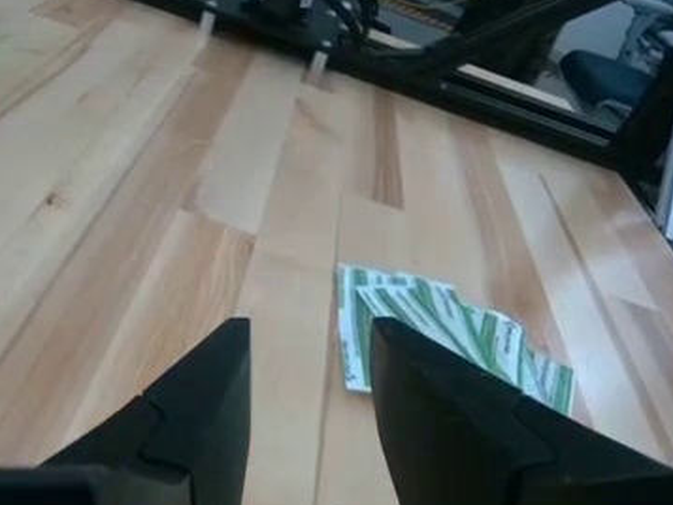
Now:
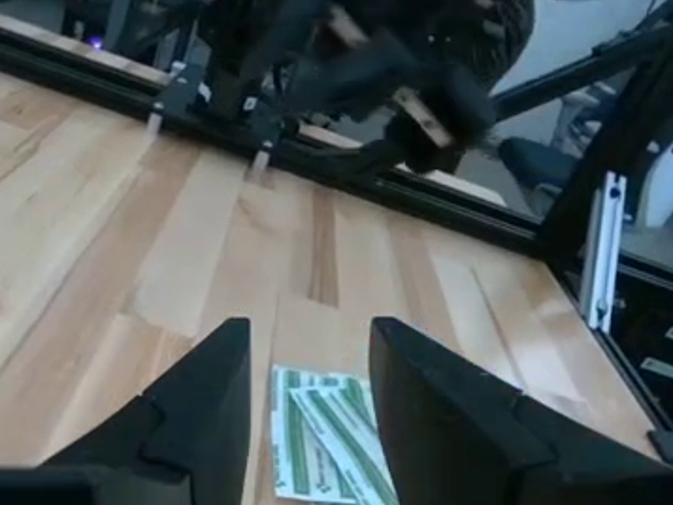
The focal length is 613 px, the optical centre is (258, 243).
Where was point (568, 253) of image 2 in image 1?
[645, 162]
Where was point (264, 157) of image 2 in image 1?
[322, 58]
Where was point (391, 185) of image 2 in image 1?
[455, 88]
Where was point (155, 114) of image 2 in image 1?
[208, 12]
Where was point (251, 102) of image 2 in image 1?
out of view
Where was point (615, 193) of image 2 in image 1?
out of view
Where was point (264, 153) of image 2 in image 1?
[322, 54]
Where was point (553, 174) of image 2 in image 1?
[619, 89]
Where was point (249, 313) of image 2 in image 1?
[312, 213]
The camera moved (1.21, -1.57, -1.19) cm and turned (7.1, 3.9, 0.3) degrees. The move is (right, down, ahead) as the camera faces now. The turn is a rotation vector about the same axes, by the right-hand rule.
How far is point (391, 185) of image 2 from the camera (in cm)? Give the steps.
In image 1: (455, 88)
Lens distortion: small
Without the rotation = (455, 88) rotated by (-7.1, -3.9, -0.3) degrees = (405, 168)
Disparity in y = 168 - 185 = -17 px
Pixels from centre = 168 - 243 = -75 px
Depth = (focal length × move down - pixels from centre × move ahead) / disparity = (613 × (-1.57) - (-75) × (-1.19)) / (-17) = (-962.41 - 89.25) / (-17) = -1051.66 / (-17) = 61.9 cm
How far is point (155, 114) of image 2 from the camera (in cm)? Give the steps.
In image 1: (208, 12)
Lens distortion: small
Without the rotation = (208, 12) rotated by (-7.1, -3.9, -0.3) degrees = (167, 94)
Disparity in y = 94 - 114 = -20 px
Pixels from centre = 94 - 243 = -149 px
Depth = (focal length × move down - pixels from centre × move ahead) / disparity = (613 × (-1.57) - (-149) × (-1.19)) / (-20) = (-962.41 - 177.31) / (-20) = -1139.72 / (-20) = 57.0 cm
